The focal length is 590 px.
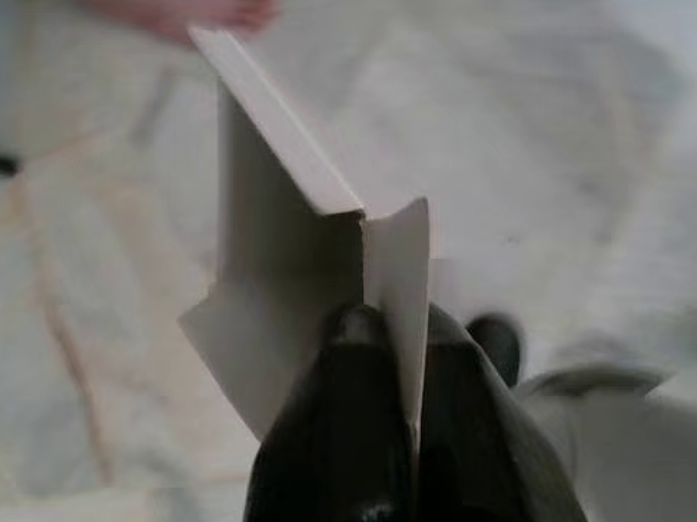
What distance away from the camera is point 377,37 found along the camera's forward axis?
64.4 cm

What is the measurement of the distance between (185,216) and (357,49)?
0.267m

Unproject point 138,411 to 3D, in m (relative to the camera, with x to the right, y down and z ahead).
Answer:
(-0.239, 0.171, 0.642)

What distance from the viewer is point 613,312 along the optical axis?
59.4 cm

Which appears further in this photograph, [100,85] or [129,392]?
[100,85]

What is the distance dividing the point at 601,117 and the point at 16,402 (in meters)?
0.729

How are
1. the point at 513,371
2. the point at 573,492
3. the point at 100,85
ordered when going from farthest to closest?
the point at 100,85, the point at 513,371, the point at 573,492

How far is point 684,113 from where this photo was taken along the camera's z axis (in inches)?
24.03

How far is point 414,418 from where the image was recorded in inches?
2.56

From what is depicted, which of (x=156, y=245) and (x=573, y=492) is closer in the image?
(x=573, y=492)

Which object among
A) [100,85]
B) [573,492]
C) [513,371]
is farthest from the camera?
[100,85]

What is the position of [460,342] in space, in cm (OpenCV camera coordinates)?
(1.4, 1.0, 7.3)

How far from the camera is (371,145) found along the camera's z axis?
0.628 metres

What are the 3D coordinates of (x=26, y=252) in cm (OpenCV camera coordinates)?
(-39.2, -1.0, 69.0)

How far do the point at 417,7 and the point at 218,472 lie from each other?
0.562 metres

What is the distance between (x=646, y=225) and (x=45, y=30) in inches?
32.91

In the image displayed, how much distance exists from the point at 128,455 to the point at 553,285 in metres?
0.504

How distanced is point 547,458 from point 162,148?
0.682m

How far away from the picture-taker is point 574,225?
0.605 meters

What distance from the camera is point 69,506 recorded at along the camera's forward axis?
64.3 centimetres

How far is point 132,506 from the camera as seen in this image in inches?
25.00

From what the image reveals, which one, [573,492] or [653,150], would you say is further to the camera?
[653,150]

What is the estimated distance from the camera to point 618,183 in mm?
607
